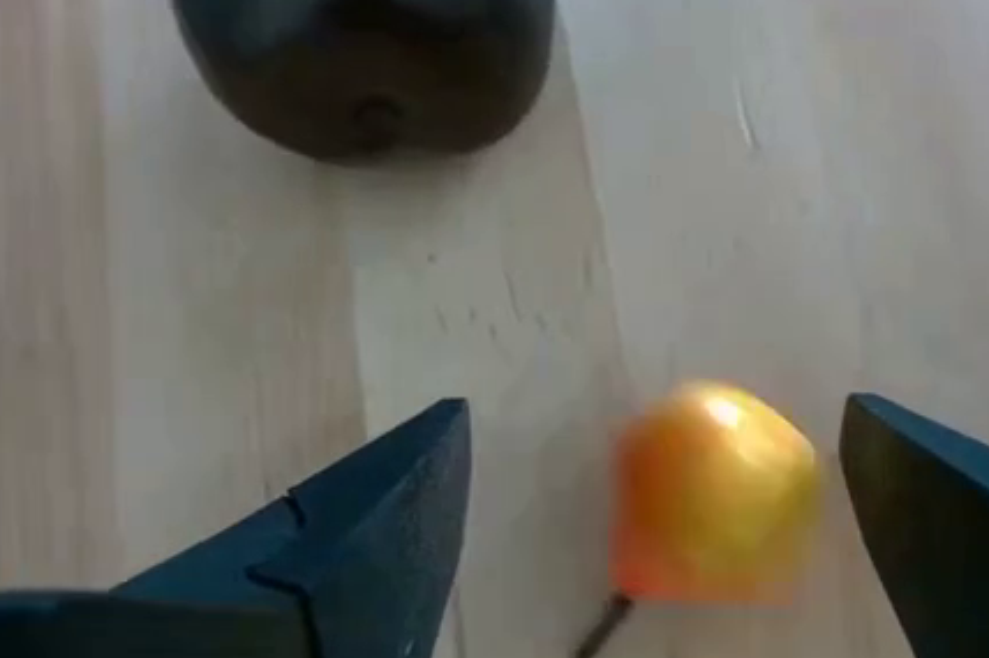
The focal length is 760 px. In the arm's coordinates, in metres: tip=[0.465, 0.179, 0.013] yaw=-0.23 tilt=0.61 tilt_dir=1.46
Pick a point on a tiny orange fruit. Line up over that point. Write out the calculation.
Tiny orange fruit: pixel (717, 490)
Going straight down, the gripper lands at: (677, 440)
Gap right in the picture ≈ 0.006 m
Gap up in the picture ≈ -0.007 m
Picture right, in the arm's axes = (cos(yaw), sin(yaw)) = (cos(-0.23), sin(-0.23)) = (0.974, -0.228)
Picture up, in the arm's axes = (-sin(yaw), cos(yaw)) = (0.228, 0.974)
Move = gap right · picture right + gap up · picture up = 0.006 · (0.974, -0.228) + (-0.007) · (0.228, 0.974) = (0.004, -0.008) m
Goal = tip + move = (0.465, 0.179) + (0.004, -0.008) = (0.469, 0.171) m
Distance to move = √(0.004² + (-0.008)²) = 0.009 m
Lined up before moving (within 0.02 m)? 0.009 < 0.02, so yes
